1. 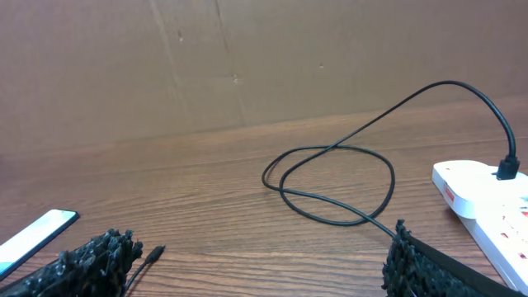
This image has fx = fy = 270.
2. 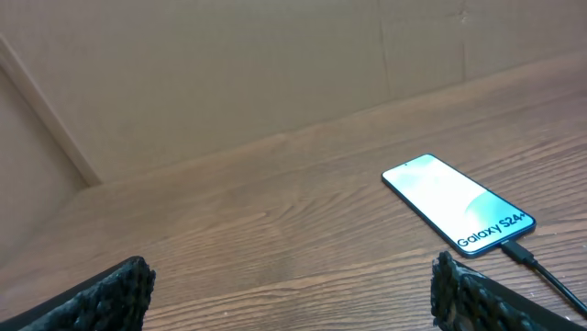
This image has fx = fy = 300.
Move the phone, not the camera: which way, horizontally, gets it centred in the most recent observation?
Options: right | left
left
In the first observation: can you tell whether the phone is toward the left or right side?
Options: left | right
left
